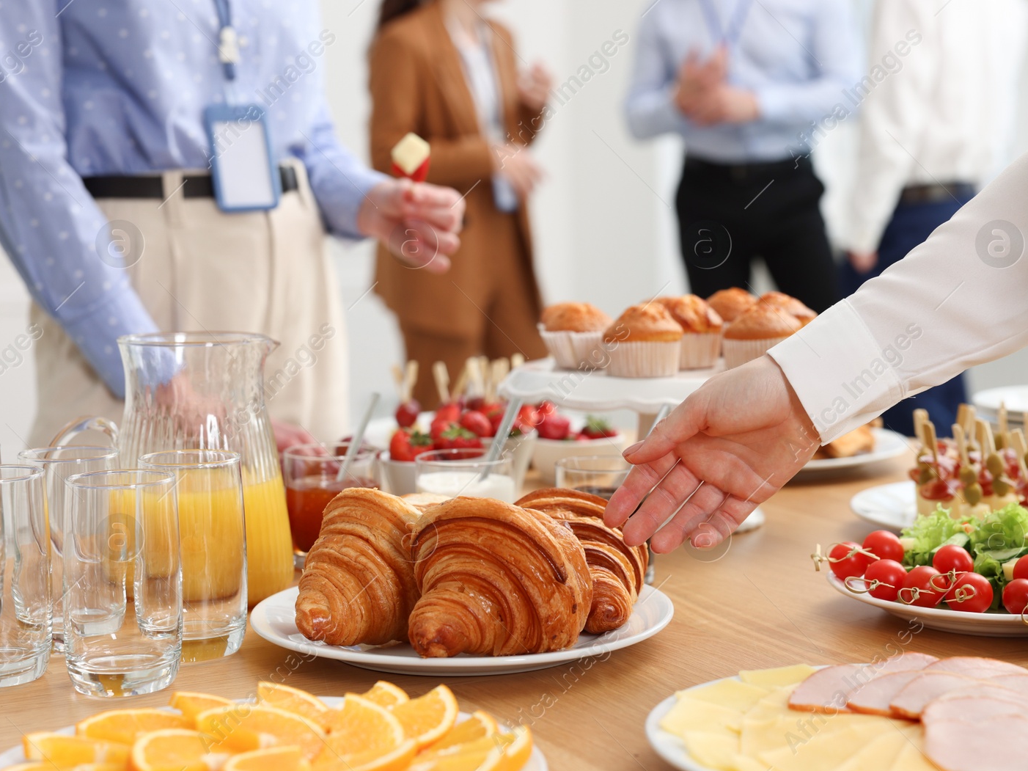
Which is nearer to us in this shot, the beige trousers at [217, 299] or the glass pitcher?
the glass pitcher
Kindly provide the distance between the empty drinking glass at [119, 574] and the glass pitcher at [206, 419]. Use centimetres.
roughly 19.5cm
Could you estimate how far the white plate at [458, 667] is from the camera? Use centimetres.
roughly 105.7cm
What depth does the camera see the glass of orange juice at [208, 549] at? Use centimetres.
roughly 109.4cm
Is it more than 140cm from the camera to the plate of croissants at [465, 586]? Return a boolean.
false
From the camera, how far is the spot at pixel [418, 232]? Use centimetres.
roughly 170.3cm
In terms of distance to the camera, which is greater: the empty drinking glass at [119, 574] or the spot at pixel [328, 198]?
the spot at pixel [328, 198]
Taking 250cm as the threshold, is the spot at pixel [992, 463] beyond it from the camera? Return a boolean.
false
